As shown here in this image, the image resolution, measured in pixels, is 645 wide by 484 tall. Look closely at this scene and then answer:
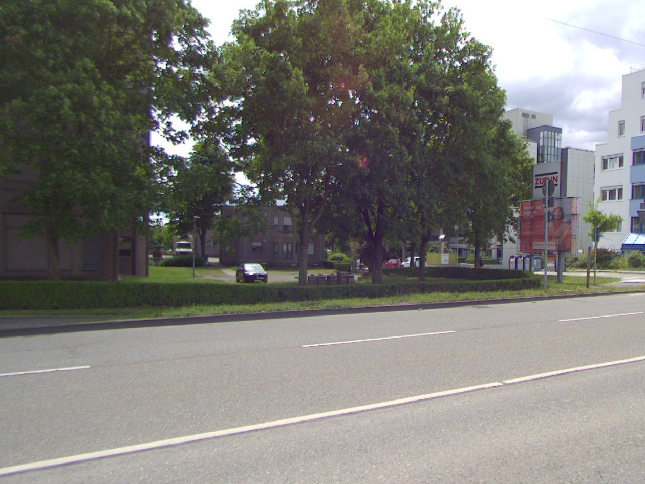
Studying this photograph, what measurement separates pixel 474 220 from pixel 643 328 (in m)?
24.0

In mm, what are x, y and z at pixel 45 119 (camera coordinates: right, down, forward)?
(-6343, -2713, 12430)

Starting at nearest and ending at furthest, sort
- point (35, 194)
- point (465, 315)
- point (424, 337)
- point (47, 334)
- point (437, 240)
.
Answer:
1. point (424, 337)
2. point (47, 334)
3. point (465, 315)
4. point (35, 194)
5. point (437, 240)

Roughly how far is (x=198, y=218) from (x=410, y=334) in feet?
187

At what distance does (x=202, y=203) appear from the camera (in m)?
56.3

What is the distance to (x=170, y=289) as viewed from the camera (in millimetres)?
16405

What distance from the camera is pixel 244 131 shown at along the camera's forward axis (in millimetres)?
17797

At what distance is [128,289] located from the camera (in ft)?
52.4

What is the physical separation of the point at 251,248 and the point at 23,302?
39994mm

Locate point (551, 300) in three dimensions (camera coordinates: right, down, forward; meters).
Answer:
(6.50, 1.60, 13.71)

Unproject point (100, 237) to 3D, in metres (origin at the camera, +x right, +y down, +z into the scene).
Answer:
(-9.86, -0.20, 23.75)

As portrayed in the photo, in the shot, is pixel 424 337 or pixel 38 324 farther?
pixel 38 324

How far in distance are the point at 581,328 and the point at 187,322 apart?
25.0 ft

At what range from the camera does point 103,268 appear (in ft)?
77.4

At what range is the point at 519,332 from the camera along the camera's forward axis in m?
8.64

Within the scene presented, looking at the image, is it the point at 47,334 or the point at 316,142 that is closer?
the point at 47,334

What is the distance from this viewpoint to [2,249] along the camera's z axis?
22.4 m

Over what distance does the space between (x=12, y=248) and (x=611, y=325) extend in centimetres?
2285

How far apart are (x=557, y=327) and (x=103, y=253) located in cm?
2026

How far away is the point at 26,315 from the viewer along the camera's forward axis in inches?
466

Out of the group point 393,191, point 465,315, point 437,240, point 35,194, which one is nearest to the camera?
point 465,315

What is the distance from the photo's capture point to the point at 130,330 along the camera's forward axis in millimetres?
9348
